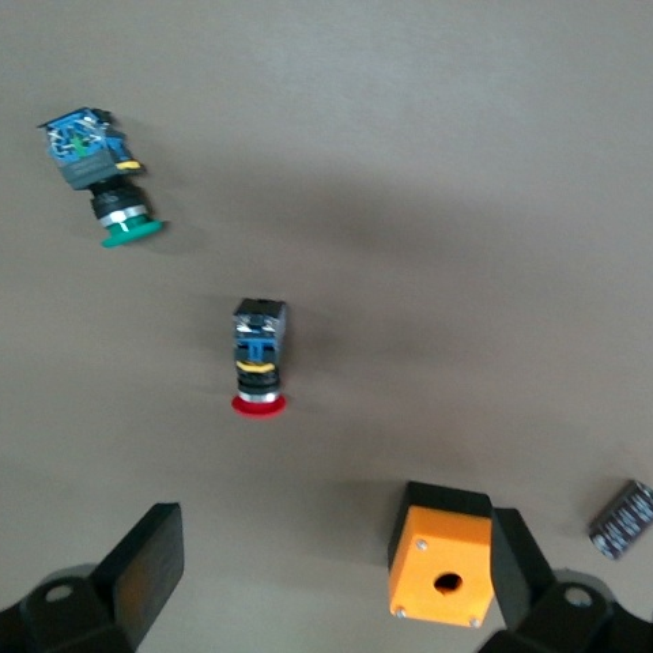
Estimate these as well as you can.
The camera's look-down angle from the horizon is 69 deg.
